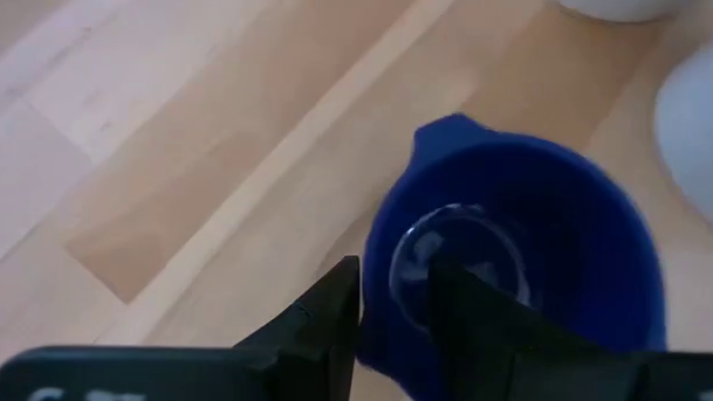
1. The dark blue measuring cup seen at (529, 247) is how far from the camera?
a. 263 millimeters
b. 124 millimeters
b
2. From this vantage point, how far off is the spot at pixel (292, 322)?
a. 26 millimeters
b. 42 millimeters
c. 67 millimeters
c
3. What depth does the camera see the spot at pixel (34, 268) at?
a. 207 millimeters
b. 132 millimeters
b
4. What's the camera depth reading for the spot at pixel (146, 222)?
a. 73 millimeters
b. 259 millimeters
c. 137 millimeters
c
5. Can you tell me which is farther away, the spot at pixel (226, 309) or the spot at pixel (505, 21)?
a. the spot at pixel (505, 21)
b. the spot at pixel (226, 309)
a
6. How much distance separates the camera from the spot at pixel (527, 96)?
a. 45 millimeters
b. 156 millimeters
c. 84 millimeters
b
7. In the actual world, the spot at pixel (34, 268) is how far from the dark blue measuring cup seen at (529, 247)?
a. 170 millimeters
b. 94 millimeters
a
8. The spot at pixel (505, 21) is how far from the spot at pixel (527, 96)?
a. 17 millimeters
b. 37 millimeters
b
